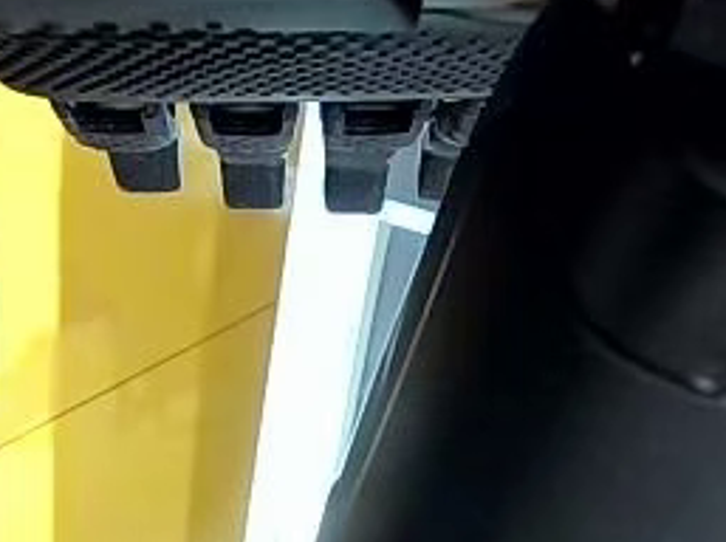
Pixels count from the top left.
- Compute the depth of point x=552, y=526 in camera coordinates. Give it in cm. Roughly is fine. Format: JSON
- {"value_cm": 6}
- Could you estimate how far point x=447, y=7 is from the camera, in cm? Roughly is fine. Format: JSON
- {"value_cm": 6}
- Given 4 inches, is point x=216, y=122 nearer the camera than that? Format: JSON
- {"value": false}
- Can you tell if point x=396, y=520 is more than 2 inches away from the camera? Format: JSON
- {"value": true}
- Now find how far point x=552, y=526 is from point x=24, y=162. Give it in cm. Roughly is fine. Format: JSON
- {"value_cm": 55}
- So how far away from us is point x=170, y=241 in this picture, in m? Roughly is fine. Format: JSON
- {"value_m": 0.71}
